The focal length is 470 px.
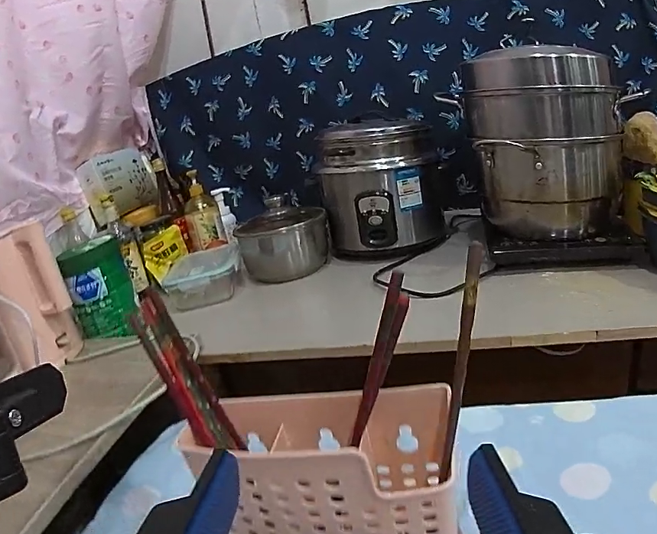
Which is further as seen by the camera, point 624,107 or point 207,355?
point 624,107

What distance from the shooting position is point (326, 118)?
112.0 cm

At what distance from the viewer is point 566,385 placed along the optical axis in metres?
0.662

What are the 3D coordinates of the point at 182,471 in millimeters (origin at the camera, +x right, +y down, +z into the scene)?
(-170, 226, 484)

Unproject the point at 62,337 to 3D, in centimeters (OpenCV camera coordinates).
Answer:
(-44.4, 10.0, 69.4)

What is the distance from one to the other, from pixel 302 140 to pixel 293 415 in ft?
3.080

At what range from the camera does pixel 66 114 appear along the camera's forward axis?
947 mm

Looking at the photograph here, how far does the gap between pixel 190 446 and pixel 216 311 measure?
539 millimetres

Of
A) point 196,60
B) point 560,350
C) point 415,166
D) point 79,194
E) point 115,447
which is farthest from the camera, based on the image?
point 196,60

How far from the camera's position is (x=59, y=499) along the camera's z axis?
38.7 centimetres

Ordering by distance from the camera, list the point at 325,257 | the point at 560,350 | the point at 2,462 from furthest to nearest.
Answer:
the point at 325,257, the point at 560,350, the point at 2,462

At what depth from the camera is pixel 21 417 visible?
4.76 inches

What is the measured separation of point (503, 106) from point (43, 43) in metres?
0.970

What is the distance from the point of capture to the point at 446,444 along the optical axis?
28.6cm

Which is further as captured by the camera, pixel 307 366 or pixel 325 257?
pixel 325 257

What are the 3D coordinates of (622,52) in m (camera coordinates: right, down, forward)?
(0.662, -0.531, 0.867)

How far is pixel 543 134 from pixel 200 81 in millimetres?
873

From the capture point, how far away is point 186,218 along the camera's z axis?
3.569 feet

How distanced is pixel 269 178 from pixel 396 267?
0.526 meters

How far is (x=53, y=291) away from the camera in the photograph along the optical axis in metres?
0.642

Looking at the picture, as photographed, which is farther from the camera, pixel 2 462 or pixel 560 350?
pixel 560 350

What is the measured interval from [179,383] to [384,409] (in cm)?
14.9

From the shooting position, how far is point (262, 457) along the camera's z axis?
0.269 meters
